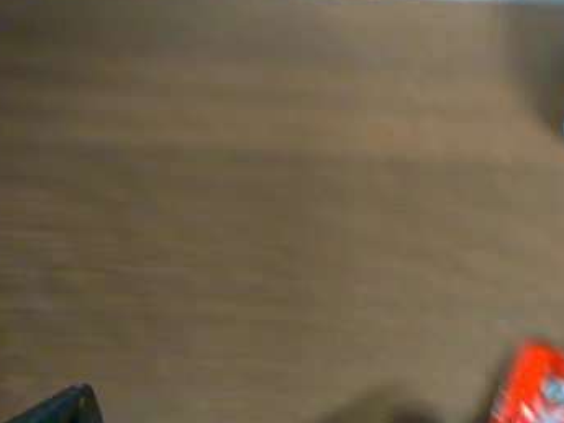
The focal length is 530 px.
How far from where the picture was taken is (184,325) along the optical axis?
1.295ft

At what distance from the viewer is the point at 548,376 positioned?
0.328 meters

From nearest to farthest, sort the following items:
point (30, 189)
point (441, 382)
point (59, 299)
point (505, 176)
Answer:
point (441, 382) → point (505, 176) → point (59, 299) → point (30, 189)

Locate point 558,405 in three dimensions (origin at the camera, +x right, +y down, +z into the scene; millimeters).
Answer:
(177, 126, 316)

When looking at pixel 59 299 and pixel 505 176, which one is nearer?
pixel 505 176

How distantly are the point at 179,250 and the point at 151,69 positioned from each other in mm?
156

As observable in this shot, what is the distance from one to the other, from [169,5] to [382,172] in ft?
0.776

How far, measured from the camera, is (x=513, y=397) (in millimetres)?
333

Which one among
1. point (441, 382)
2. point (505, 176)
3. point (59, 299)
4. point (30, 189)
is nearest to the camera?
point (441, 382)

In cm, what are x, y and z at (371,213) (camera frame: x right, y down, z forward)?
(6.8, 0.2, 39.5)

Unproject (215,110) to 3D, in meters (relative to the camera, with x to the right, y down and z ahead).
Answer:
(-0.051, -0.080, 0.441)

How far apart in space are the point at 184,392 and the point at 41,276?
14.0 cm

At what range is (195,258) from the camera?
408mm

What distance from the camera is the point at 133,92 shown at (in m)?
0.458

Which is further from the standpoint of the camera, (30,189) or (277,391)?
(30,189)

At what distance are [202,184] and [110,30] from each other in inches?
6.47

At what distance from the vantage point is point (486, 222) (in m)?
0.378

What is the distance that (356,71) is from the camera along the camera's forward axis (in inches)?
16.97

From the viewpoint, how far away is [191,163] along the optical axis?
0.431 metres

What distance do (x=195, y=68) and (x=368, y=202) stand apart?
183 millimetres

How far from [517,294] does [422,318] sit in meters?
0.071

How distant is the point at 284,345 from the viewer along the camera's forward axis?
378 mm

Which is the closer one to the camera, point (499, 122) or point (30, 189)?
point (499, 122)
